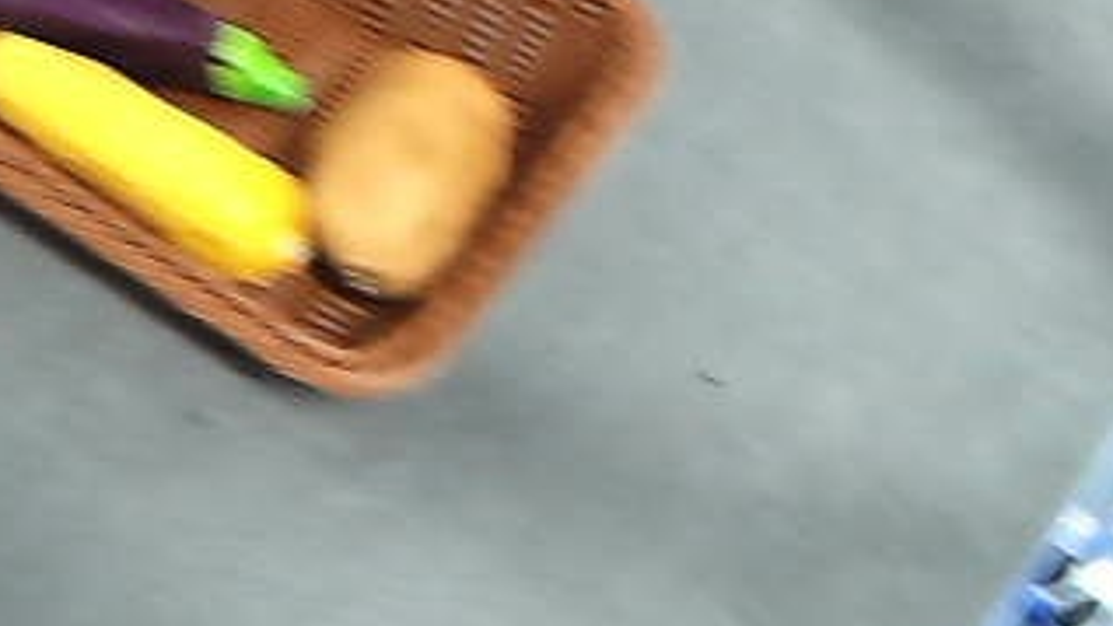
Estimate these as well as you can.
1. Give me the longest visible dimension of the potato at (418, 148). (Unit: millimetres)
86mm
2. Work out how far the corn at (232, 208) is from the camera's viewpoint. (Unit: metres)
0.527m
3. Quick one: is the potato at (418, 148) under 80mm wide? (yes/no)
Yes
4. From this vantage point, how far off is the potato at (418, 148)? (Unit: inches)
20.8in
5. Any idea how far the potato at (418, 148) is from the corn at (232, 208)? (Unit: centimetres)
6.5cm
